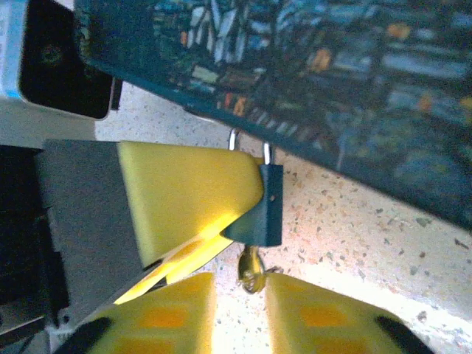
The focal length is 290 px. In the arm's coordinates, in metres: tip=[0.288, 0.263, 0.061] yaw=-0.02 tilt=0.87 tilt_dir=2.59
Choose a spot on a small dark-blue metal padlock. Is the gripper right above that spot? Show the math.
Small dark-blue metal padlock: at (269, 203)
Going straight down, the gripper lands at: (322, 251)
Offset right in the image: about 0.011 m, after correcting for the viewing angle (in raw pixels, the point is left of the landing spot)
Offset up in the image: about 0.028 m
Image right, in the arm's axes = (cos(yaw), sin(yaw)) = (cos(-0.02), sin(-0.02)) = (1.000, -0.020)
Image up, in the arm's axes = (-sin(yaw), cos(yaw)) = (0.020, 1.000)
Move = offset right * image right + offset up * image up = 0.011 * (1.000, -0.020) + 0.028 * (0.020, 1.000) = (0.012, 0.028) m
New position = tip + move = (0.288, 0.263) + (0.012, 0.028) = (0.300, 0.291) m
Length of the move = sqrt(0.012^2 + 0.028^2) = 0.030 m
Lined up (within 0.02 m)? 0.030 >= 0.02, so no
